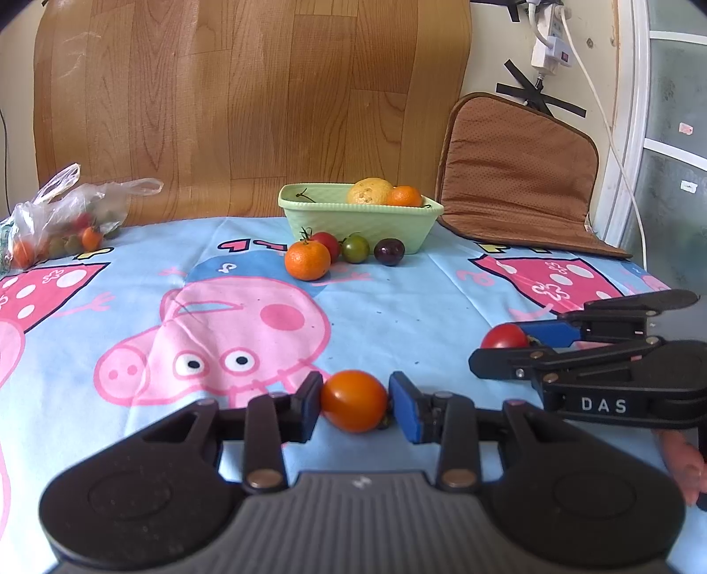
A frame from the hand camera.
estimated width of the tangerine: 39 millimetres.
the tangerine-the green basket closer to camera: The tangerine.
the orange tomato observed depth: 136 millimetres.
